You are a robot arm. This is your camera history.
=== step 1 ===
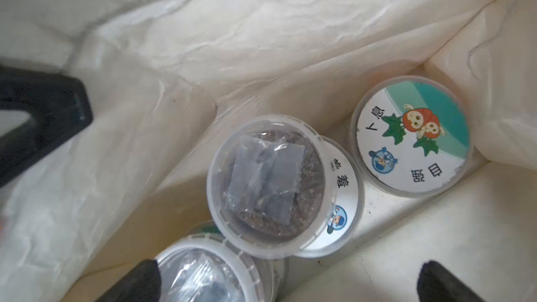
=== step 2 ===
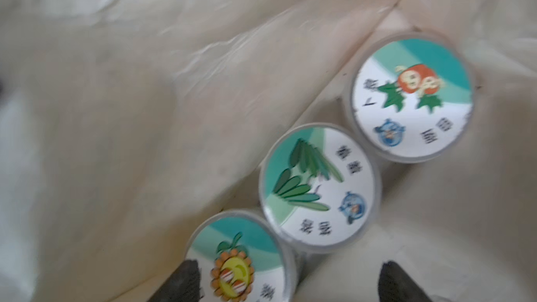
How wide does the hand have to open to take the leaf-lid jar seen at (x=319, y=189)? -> 3.2 inches
